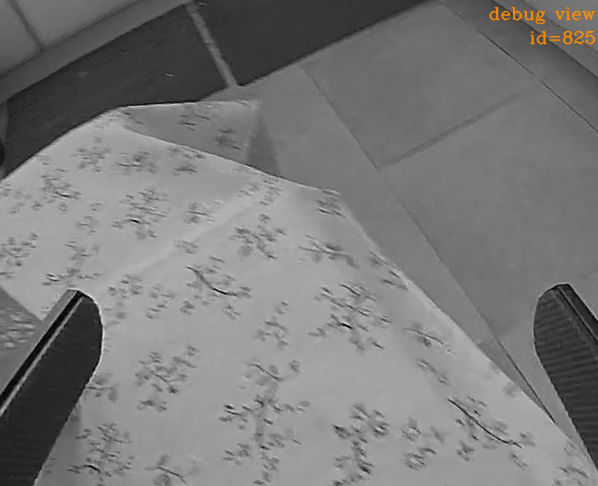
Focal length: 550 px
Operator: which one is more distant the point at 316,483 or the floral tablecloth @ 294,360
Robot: The floral tablecloth @ 294,360.
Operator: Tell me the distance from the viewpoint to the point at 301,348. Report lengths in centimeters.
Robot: ~36.2 centimetres.
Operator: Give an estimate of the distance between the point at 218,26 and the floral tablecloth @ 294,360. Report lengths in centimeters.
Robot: ~92.3 centimetres.
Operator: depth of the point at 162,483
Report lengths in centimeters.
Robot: ~33.2 centimetres.
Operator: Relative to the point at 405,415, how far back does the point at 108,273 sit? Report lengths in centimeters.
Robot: ~13.0 centimetres.
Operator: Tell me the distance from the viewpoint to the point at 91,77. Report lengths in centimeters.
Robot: ~111.6 centimetres.
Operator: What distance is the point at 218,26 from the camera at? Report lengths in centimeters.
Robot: ~109.5 centimetres.
